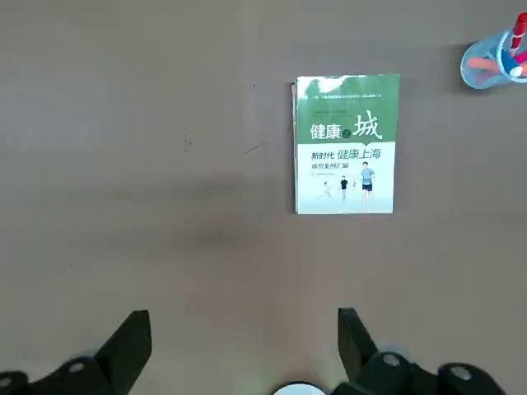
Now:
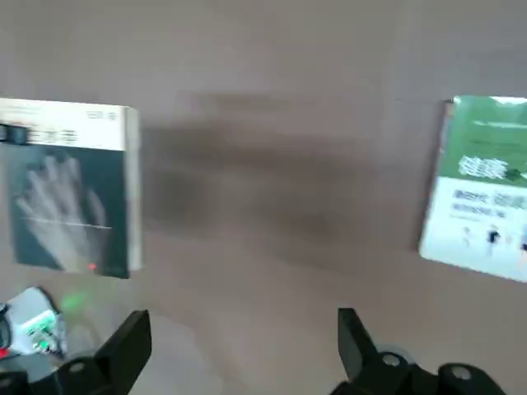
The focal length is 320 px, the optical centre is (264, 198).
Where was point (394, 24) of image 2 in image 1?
[238, 22]
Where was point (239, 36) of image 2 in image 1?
[89, 35]
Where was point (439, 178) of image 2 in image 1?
[298, 146]
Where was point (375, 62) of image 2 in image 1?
[229, 55]
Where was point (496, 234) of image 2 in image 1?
[345, 182]
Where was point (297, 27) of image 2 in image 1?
[151, 25]
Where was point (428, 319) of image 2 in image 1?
[314, 266]
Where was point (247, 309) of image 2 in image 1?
[152, 312]
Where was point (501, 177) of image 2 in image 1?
[339, 136]
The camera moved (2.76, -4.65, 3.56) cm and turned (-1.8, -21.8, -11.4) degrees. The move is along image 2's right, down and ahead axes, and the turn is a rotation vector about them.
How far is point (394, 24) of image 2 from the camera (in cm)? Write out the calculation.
Match in image 1: (238, 22)
Lens distortion: small
Corrected for the turn = (238, 22) rotated by (1.8, 21.8, 11.4) degrees = (403, 7)
Shift in y = 7 - 24 = -17 px
Pixels from centre = 7 - 198 = -191 px
Depth = (focal length * move down - pixels from centre * move ahead) / shift = (320 * (-4.65) - (-191) * 3.56) / (-17) = (-1488 - (-679.96)) / (-17) = -808.04 / (-17) = 47.5 cm
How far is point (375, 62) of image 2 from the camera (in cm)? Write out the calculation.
Match in image 1: (229, 55)
Lens distortion: small
Corrected for the turn = (229, 55) rotated by (1.8, 21.8, 11.4) degrees = (385, 43)
Shift in y = 43 - 62 = -19 px
Pixels from centre = 43 - 198 = -155 px
Depth = (focal length * move down - pixels from centre * move ahead) / shift = (320 * (-4.65) - (-155) * 3.56) / (-19) = (-1488 - (-551.8)) / (-19) = -936.2 / (-19) = 49.3 cm
